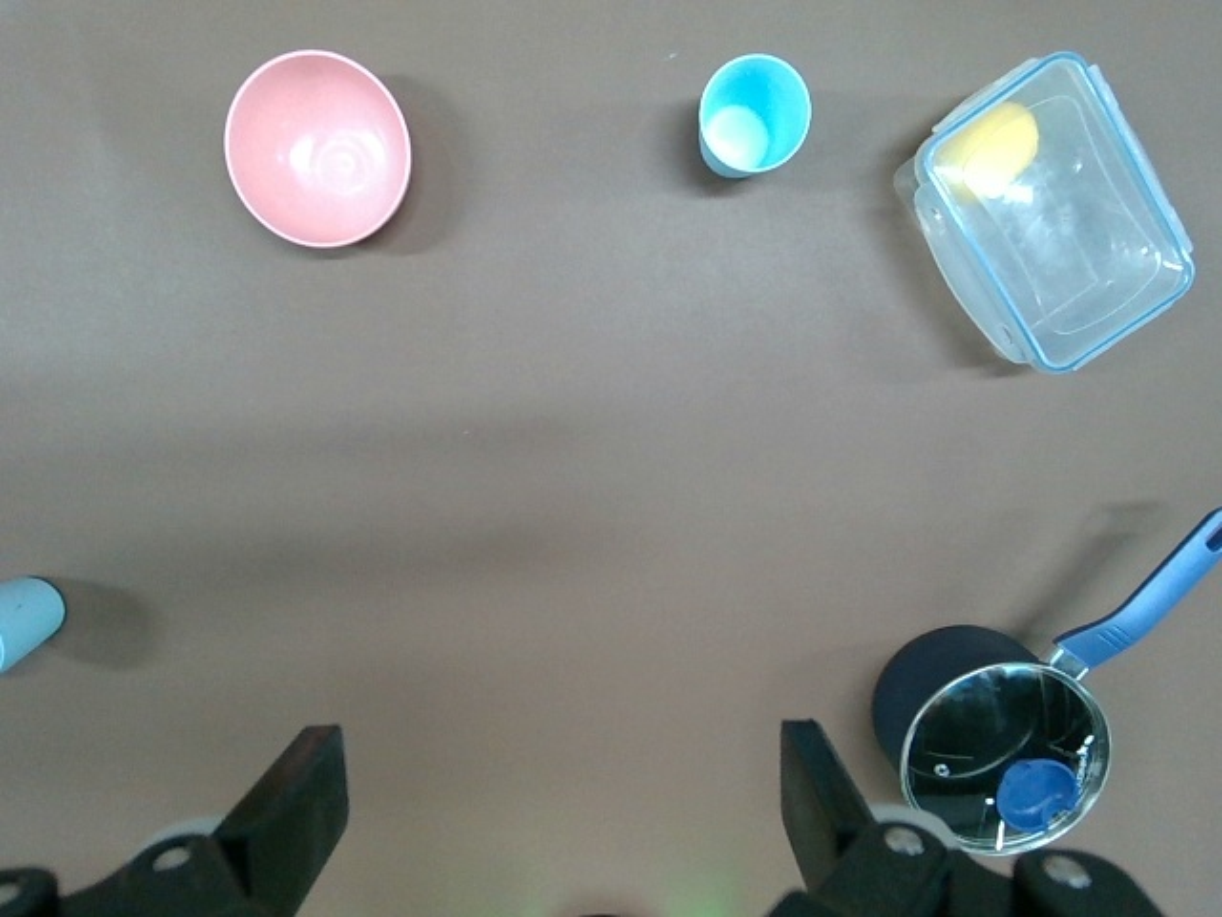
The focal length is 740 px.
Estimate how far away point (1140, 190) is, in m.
0.523
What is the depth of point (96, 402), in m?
0.610
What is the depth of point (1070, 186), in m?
0.526
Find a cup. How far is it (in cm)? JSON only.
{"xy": [757, 100], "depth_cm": 55.2}
